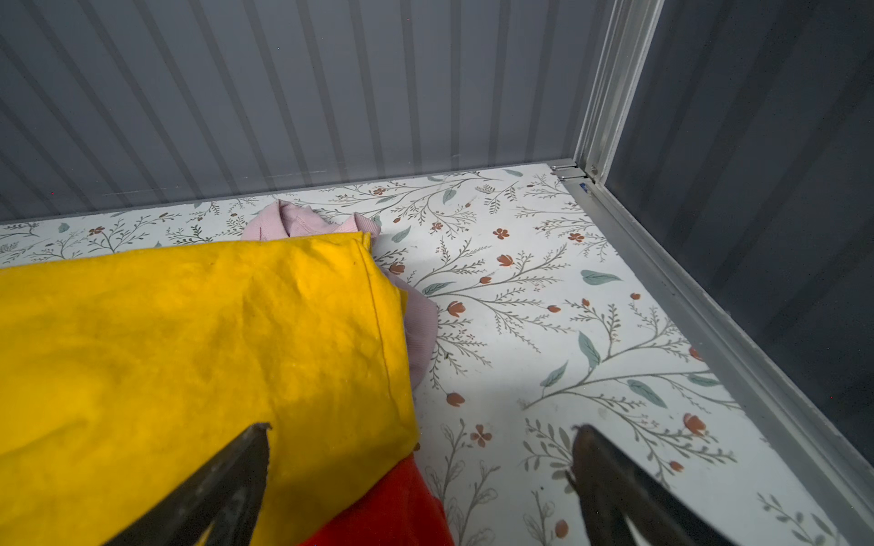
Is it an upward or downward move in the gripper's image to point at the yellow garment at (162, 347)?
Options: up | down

up

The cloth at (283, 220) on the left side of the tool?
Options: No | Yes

Yes

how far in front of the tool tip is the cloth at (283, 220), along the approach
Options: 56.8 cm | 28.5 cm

28.5 cm

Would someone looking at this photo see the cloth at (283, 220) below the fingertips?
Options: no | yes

no

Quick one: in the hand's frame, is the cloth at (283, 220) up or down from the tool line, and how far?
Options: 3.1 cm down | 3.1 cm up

3.1 cm down

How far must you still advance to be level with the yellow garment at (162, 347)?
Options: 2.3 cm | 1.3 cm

2.3 cm

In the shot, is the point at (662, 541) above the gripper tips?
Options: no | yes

no

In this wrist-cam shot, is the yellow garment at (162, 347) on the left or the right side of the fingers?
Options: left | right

left

